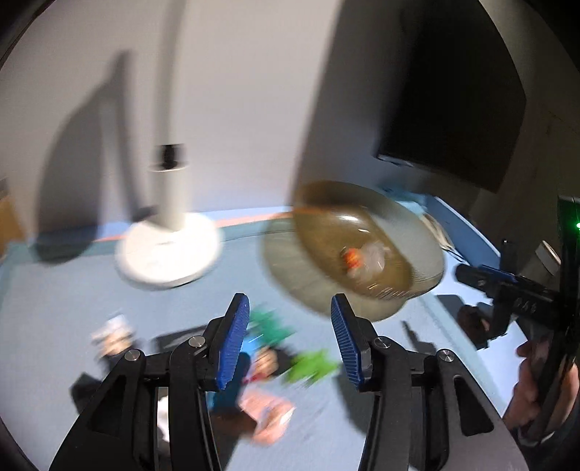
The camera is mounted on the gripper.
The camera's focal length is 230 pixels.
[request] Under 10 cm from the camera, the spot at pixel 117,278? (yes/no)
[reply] No
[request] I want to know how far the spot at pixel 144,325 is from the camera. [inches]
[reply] 8.0 in
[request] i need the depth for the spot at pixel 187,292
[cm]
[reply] 25.4 cm
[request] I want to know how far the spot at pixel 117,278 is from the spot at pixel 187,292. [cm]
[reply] 10.9 cm
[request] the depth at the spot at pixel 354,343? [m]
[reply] 0.075 m
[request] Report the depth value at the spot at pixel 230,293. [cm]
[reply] 26.9 cm
